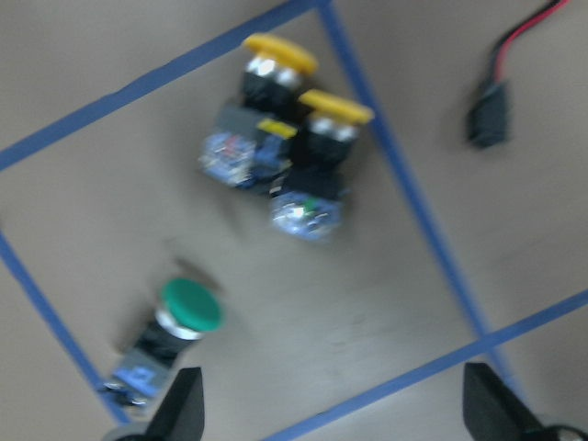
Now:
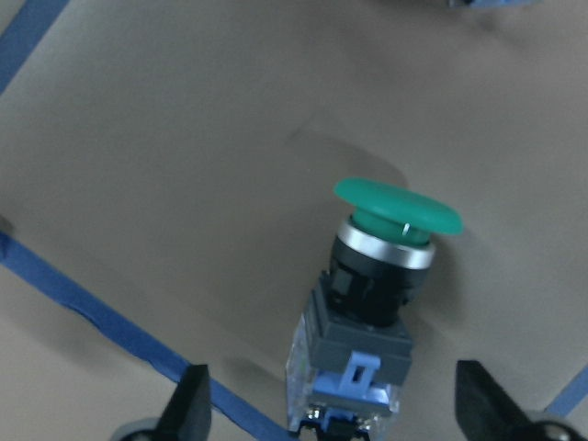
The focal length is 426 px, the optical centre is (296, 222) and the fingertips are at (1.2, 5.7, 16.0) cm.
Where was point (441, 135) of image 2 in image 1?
[250, 272]
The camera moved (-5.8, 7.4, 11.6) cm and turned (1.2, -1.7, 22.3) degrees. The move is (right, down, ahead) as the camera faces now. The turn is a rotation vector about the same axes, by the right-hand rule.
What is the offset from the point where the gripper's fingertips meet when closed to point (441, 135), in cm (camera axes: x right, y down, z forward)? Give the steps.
Same point in image 1: (250, 272)
Lens distortion: small
Without the rotation = (250, 272) rotated by (-1.2, 1.7, -22.3) degrees = (286, 292)
Parallax in y = 292 − 135 = 157 px
Pixels from centre = 292 − 222 = 70 px
Depth = (focal length × move down − pixels from centre × move ahead) / parallax = (426 × 7.4 − 70 × 11.6) / 157 = (3152.4 − 812) / 157 = 2340.4 / 157 = 14.9 cm
Right of the camera = (x − centre x) × depth / focal length = (441 − 296) × 14.9 / 426 = 5.1 cm
Down from the camera = (y − centre y) × depth / focal length = (135 − 222) × 14.9 / 426 = -3.0 cm
From the fingertips = (right, down, depth) − fingertips = (5.1, -3.0, 14.9) − (1.2, 5.7, 16.0) = (3.9, -8.7, -1.1) cm
Would the fingertips close on that exact spot? no
